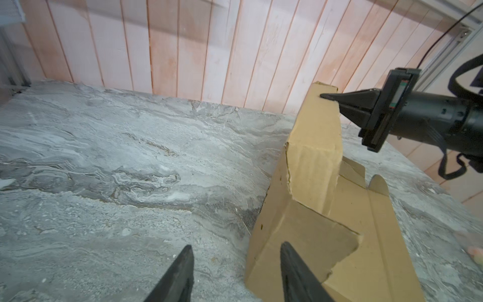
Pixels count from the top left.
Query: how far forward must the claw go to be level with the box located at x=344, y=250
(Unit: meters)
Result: 0.014
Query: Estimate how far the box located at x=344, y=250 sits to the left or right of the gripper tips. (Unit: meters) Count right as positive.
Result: +0.075
